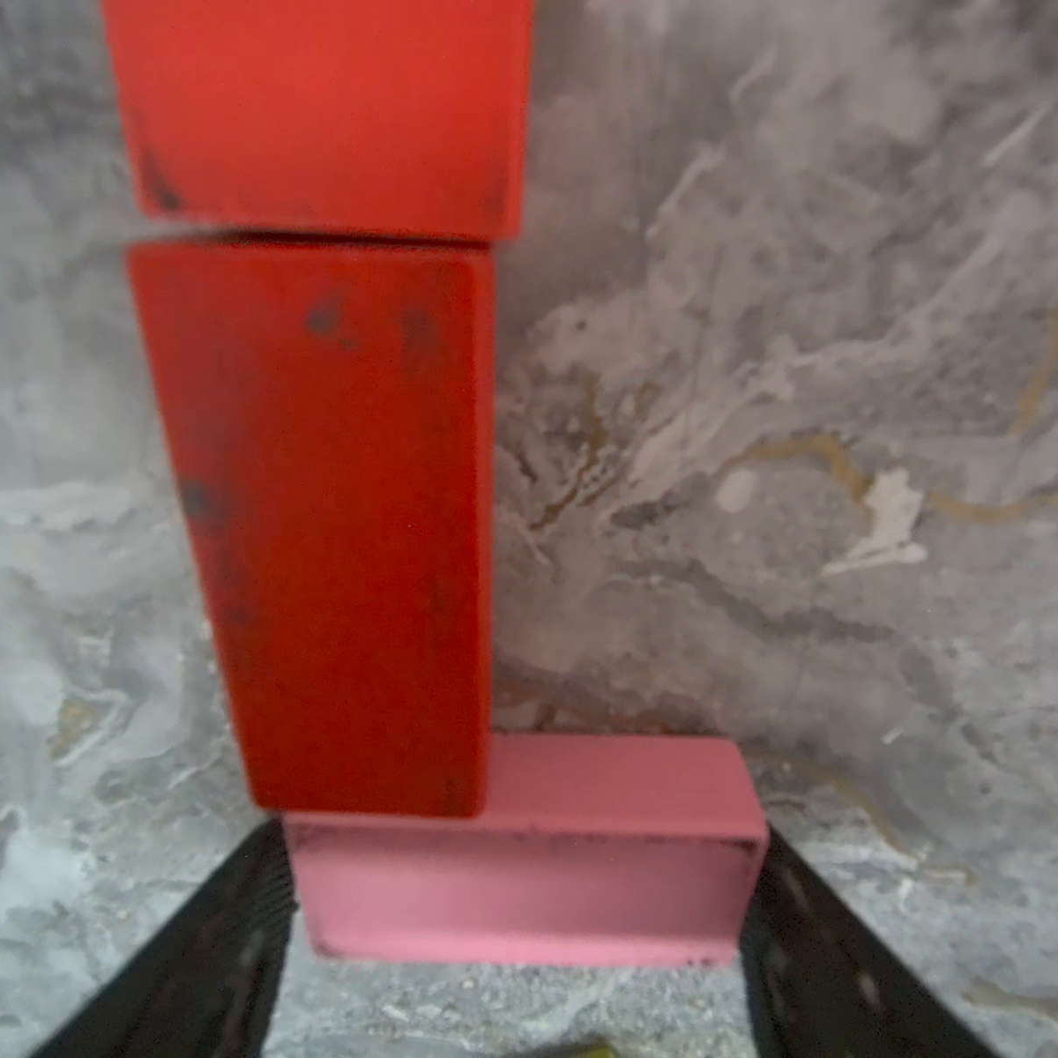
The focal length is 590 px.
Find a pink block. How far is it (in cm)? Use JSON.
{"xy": [604, 865], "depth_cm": 7.5}
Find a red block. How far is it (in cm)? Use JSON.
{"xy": [322, 350], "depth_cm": 4.9}
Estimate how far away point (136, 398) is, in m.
0.066
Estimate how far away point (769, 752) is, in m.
0.087
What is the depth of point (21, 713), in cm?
8.6
